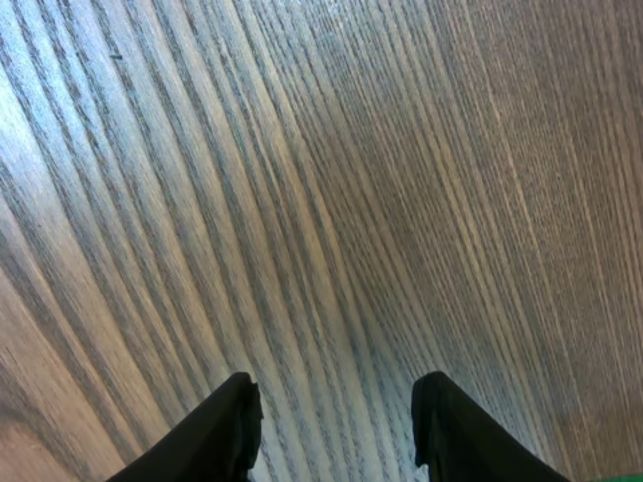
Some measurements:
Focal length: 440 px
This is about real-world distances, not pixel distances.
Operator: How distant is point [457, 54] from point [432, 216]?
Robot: 1.7 in
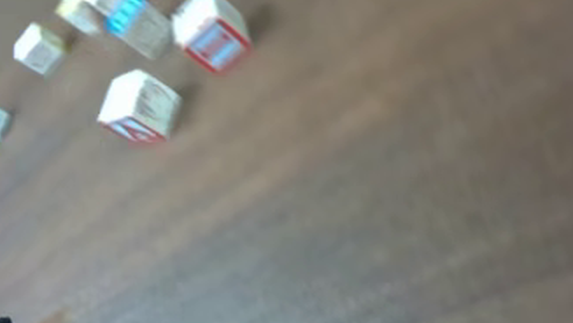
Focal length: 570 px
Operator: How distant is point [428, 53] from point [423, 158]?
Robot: 1.9 in
